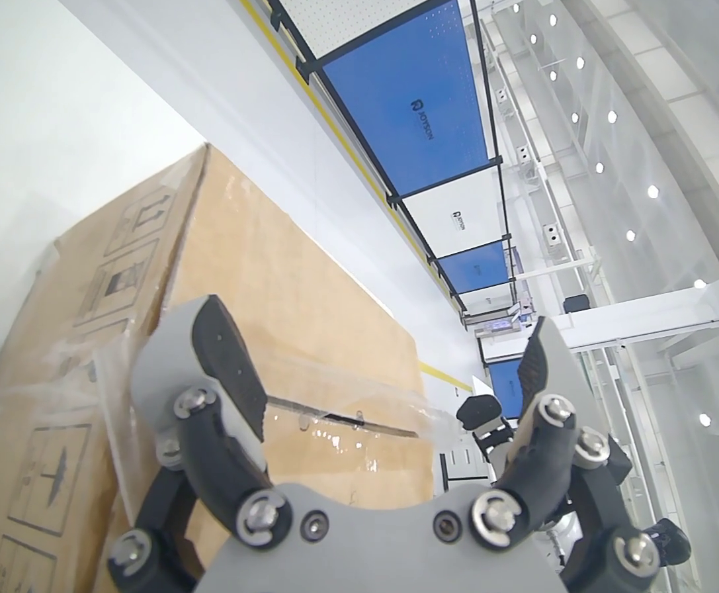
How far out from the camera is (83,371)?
12.0 centimetres

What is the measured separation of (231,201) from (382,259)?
8.464 ft

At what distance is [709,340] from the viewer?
519.6 cm

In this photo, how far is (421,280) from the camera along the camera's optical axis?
147.14 inches

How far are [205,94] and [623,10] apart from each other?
8672 mm

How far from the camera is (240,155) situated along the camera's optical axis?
4.577 feet

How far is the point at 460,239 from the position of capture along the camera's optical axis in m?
3.830

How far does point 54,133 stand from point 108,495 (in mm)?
284

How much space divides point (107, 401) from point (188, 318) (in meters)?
0.050

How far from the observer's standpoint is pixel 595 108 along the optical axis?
21.053 ft

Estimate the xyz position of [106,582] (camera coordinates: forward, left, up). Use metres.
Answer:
(0.083, 0.071, -0.080)

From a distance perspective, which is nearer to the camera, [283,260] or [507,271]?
[283,260]

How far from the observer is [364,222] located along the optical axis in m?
2.553

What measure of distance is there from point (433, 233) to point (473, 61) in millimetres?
1811

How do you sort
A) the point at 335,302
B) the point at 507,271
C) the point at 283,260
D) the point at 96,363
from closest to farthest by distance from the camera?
the point at 96,363 → the point at 283,260 → the point at 335,302 → the point at 507,271

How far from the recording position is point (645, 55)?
202.27 inches

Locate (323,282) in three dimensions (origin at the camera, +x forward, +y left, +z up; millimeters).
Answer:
(234, 26, 10)

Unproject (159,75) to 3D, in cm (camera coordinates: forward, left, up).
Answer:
(109.3, 68.9, 75.7)

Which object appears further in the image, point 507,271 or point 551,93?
point 551,93

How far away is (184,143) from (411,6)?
2145 millimetres

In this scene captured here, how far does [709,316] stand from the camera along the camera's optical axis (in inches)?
191.07

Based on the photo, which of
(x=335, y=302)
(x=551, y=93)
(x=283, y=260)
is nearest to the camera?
(x=283, y=260)

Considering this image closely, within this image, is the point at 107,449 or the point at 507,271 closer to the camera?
the point at 107,449
